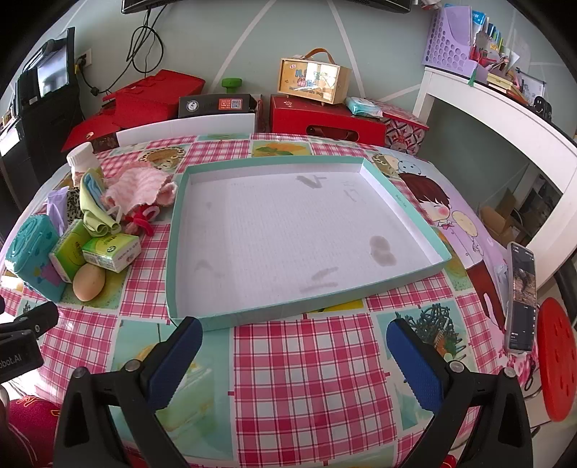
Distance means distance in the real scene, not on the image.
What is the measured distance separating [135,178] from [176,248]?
0.166 m

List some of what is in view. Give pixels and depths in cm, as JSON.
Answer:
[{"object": "teal-rimmed tray", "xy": [404, 212], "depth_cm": 28.3}]

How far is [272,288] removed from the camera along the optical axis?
202 millimetres

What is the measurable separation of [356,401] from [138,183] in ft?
1.215

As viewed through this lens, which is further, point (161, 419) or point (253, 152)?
point (253, 152)

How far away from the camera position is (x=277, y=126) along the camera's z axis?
508mm

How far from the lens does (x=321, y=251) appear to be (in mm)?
236

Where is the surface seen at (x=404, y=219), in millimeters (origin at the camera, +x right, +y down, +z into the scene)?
(159, -49, 283)

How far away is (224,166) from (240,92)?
57.8 centimetres

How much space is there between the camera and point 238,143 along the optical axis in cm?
39.8

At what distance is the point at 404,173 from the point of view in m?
0.400

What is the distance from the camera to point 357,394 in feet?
0.479

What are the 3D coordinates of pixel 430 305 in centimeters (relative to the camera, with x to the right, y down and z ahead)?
(15.1, 5.6, 20.5)

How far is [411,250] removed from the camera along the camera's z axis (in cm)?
25.2

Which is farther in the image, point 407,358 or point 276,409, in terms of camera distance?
point 276,409

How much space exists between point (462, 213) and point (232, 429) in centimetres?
46.8

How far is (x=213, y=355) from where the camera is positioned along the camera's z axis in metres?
0.157
